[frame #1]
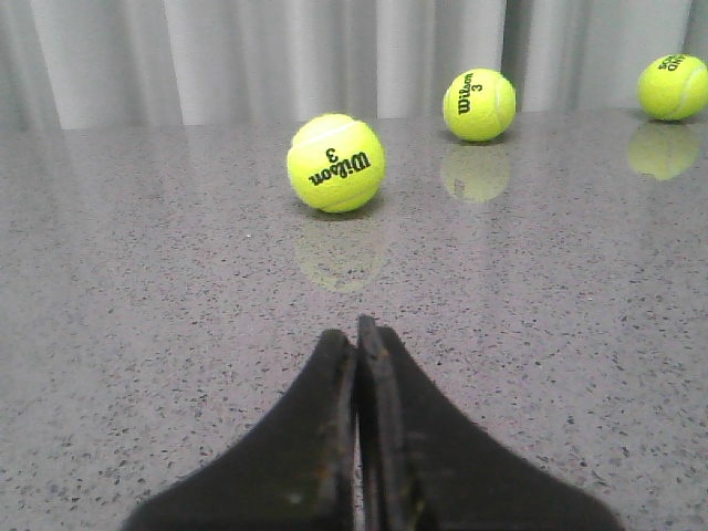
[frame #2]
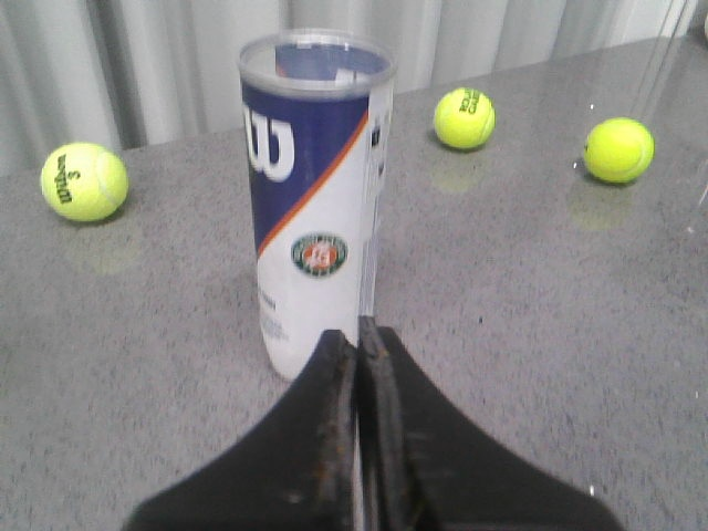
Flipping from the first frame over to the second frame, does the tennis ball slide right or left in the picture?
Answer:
right
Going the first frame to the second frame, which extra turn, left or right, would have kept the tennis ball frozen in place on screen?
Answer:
right
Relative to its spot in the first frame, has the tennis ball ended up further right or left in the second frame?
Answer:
right
